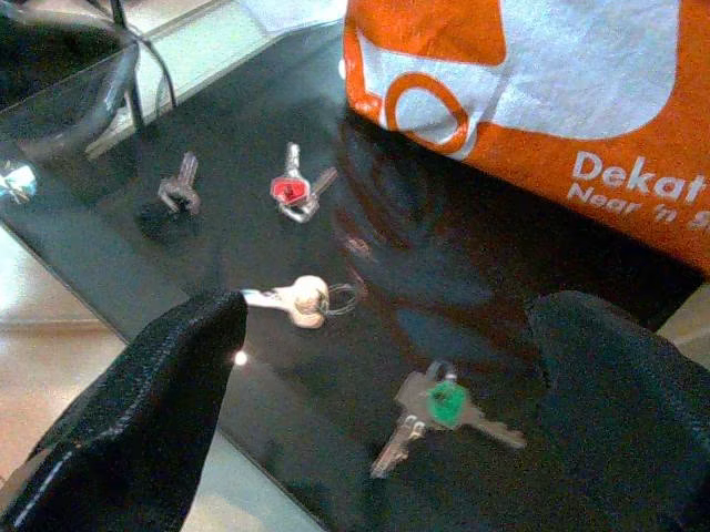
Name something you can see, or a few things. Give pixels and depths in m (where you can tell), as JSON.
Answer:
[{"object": "white-headed key", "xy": [291, 300], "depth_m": 0.229}, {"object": "red-tagged key", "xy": [294, 192], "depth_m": 0.271}, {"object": "low dark glass table", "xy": [101, 278]}, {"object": "green-headed key", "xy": [438, 413], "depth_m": 0.205}, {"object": "black-headed key", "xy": [179, 198], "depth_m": 0.259}]

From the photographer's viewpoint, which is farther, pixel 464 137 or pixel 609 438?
pixel 464 137

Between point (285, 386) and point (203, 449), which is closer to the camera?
point (203, 449)

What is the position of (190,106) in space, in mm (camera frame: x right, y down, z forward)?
(-112, -106, 306)

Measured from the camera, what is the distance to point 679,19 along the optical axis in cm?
16.0

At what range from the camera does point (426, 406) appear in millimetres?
207

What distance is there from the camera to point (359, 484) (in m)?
0.190

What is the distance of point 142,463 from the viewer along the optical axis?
0.203 ft

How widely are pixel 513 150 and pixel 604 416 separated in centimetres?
18.9

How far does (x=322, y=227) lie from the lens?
0.858ft

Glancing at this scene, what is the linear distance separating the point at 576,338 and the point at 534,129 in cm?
16.7

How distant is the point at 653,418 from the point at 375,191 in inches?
9.02

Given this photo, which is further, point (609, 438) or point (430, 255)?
point (430, 255)

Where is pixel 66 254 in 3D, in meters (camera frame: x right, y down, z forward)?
(-0.152, -0.004, 0.236)

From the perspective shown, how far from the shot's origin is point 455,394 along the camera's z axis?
0.692 ft

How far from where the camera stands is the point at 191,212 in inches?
10.09

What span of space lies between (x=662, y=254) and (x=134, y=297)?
0.995ft

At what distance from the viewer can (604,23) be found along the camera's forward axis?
0.173 meters
